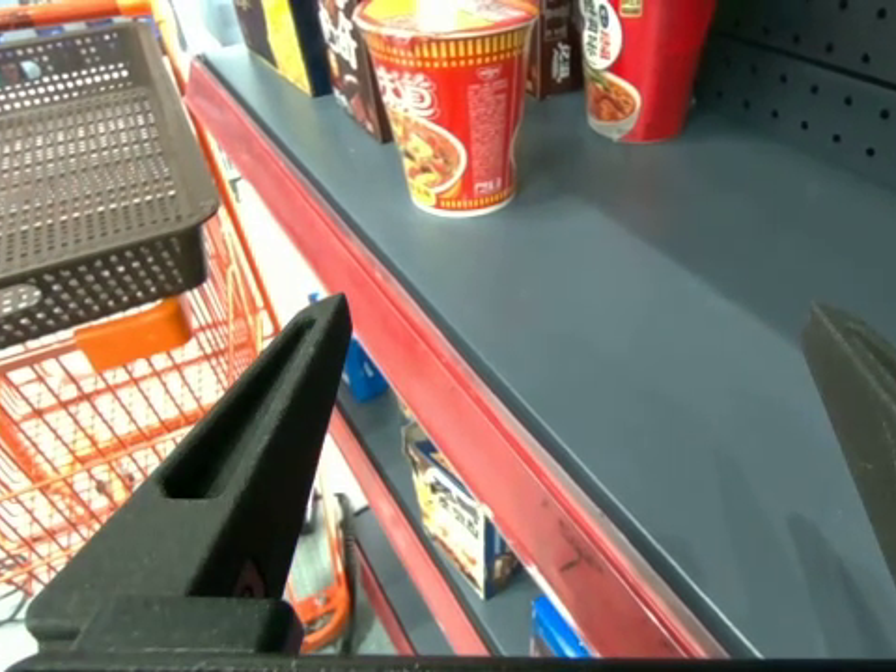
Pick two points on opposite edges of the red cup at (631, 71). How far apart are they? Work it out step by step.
Physical size ≈ 7.9 cm
Edge pixels: (585, 71), (697, 71)
Apparent size = 697 − 585 = 112 px
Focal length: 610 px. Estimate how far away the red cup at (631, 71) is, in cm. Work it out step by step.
Distance = focal length × physical size ÷ apparent size = 610 × 7.9 ÷ 112 = 43.0 cm
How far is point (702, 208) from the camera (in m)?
0.385
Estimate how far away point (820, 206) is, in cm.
38.5
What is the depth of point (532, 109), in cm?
49.0
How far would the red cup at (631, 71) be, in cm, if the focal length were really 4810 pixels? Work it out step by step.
Distance = focal length × physical size ÷ apparent size = 4810 × 7.9 ÷ 112 = 339.3 cm
